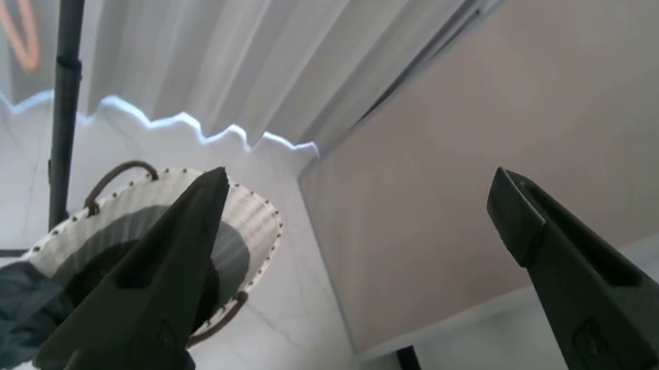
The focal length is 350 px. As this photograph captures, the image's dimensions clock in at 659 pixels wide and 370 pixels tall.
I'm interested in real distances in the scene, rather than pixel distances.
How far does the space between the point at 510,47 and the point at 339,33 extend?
57.0 cm

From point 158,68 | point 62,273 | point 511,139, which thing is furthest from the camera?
point 158,68

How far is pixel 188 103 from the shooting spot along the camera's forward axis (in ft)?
4.394

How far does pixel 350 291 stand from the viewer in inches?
52.04

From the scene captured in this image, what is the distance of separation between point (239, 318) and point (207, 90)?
80.4cm

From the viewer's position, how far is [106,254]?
33.53 inches

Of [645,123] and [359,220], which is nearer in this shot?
[645,123]

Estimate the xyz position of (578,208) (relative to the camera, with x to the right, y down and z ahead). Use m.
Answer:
(0.596, 0.056, 0.832)

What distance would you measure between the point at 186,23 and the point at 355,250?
0.931 metres

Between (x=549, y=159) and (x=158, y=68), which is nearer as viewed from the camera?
(x=549, y=159)

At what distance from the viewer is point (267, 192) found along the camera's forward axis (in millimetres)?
1462

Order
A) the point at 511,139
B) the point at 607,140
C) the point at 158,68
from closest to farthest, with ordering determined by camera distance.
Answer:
the point at 607,140, the point at 511,139, the point at 158,68

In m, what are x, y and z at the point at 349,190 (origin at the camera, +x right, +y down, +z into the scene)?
(0.077, 0.022, 1.391)

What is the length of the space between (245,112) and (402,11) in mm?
708

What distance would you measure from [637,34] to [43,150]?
1.596 m

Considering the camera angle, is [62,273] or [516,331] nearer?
[62,273]

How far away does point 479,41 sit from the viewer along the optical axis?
3.521 ft

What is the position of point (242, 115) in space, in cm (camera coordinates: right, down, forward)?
(-35.8, -28.7, 146.4)

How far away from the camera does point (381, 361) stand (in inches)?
52.32

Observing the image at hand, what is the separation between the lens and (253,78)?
1.330 m

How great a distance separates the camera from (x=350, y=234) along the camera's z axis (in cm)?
135.7

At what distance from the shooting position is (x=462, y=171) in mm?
1061

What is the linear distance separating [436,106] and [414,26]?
1.132 feet
